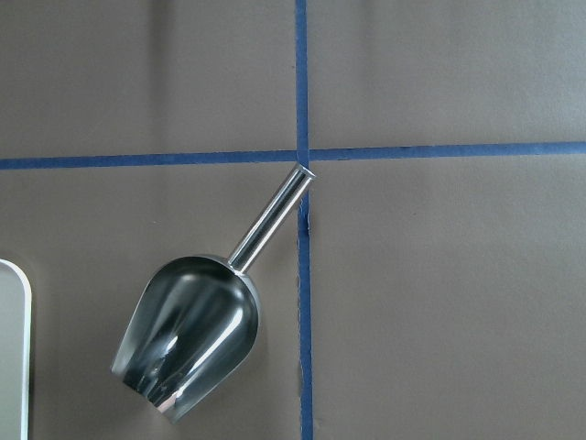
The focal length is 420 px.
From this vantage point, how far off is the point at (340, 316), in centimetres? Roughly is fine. Its depth is about 37 cm.
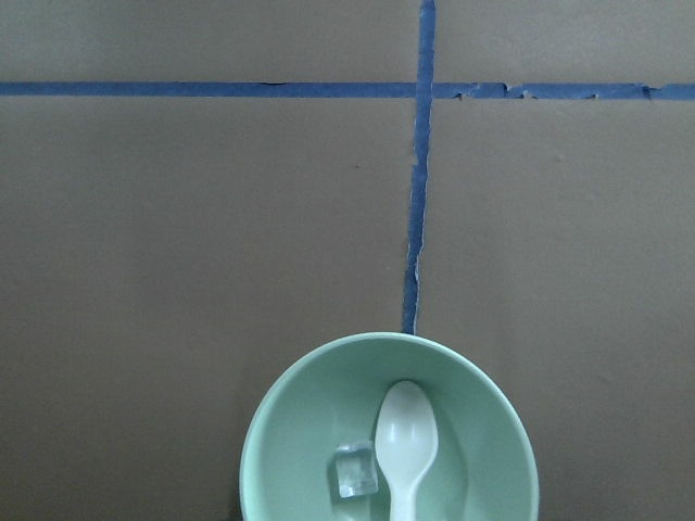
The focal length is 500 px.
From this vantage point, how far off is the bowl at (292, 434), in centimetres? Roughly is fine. Its depth is about 26 cm.
